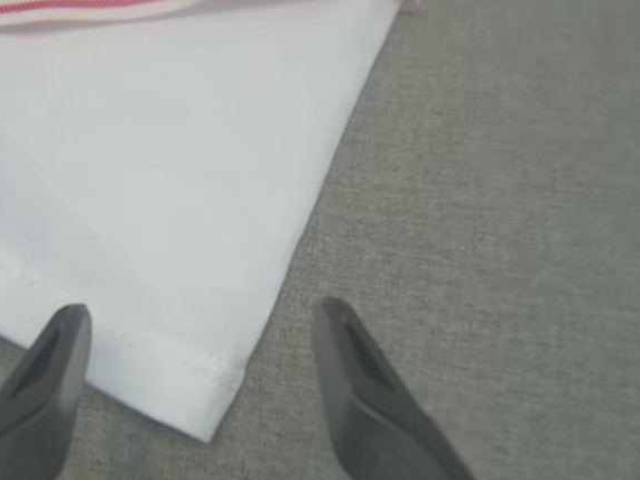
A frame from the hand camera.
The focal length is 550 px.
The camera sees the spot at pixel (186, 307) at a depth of twelve centimetres.
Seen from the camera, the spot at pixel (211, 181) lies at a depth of thirteen centimetres.
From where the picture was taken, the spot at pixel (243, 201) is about thirteen centimetres away.
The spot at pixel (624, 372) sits thirteen centimetres from the camera.
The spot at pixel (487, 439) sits thirteen centimetres from the camera.
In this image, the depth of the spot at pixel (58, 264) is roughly twelve centimetres.
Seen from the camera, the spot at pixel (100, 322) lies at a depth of twelve centimetres.
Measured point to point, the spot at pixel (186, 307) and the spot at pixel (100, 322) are two centimetres apart.
